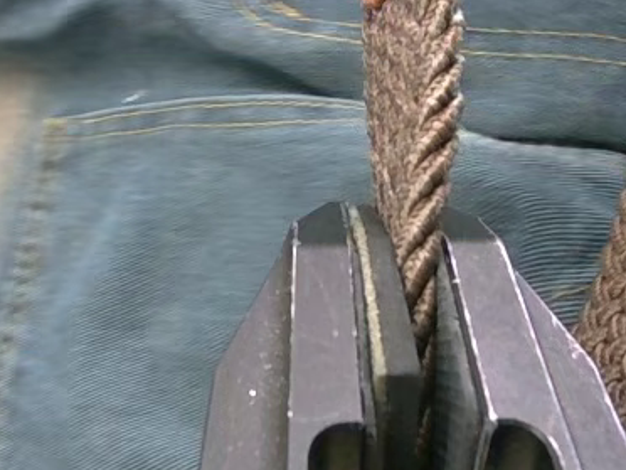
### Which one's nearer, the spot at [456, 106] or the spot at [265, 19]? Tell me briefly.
Going with the spot at [456, 106].

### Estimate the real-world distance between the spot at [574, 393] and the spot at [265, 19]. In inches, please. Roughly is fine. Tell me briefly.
Approximately 7 inches.

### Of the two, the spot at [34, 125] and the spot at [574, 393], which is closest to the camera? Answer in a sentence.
The spot at [574, 393] sits closer.

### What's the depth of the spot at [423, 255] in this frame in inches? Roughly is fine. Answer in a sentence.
Its depth is about 3 inches.

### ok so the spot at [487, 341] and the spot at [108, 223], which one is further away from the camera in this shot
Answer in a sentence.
The spot at [108, 223] is farther.

